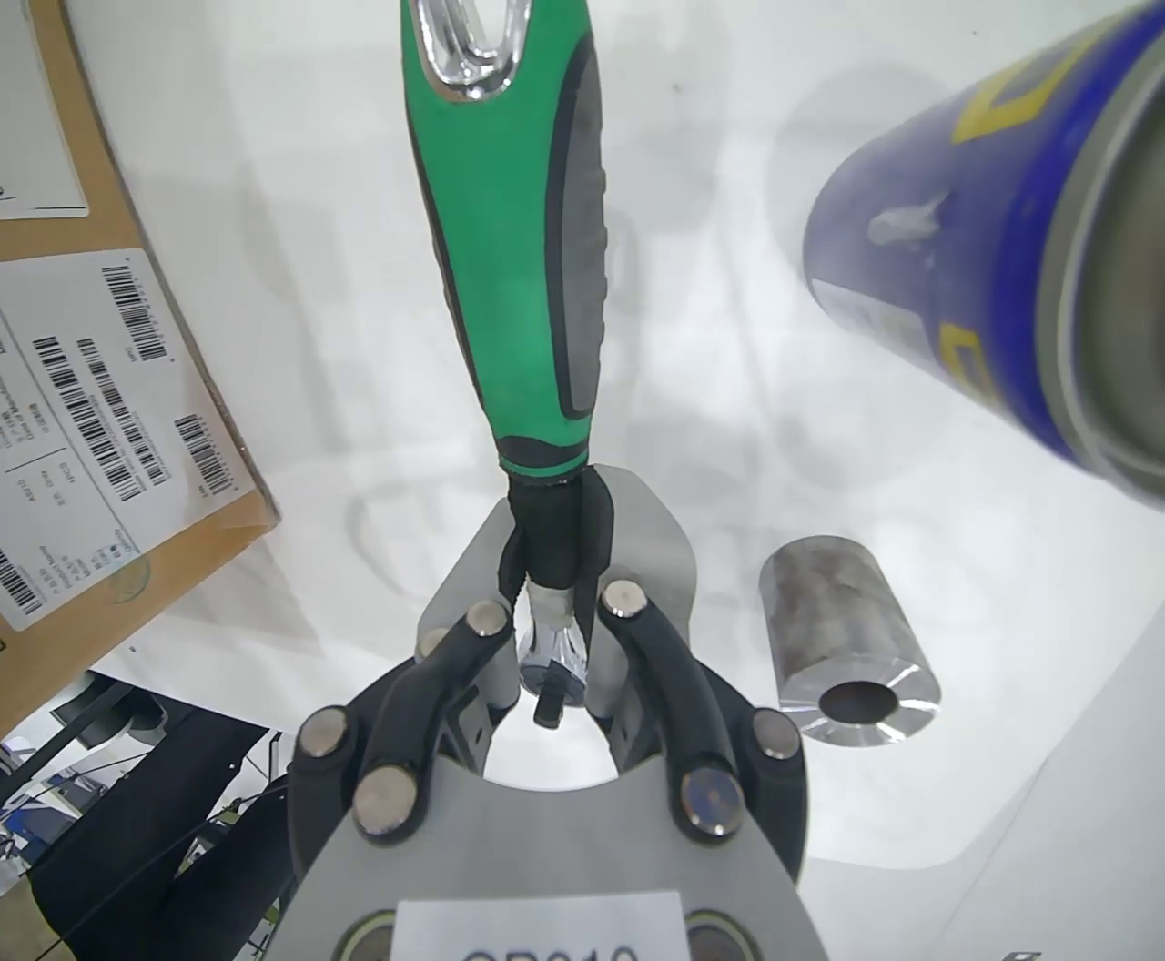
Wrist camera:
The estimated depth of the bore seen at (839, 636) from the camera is 10.9 cm.
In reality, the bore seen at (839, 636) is 3.9 cm wide.
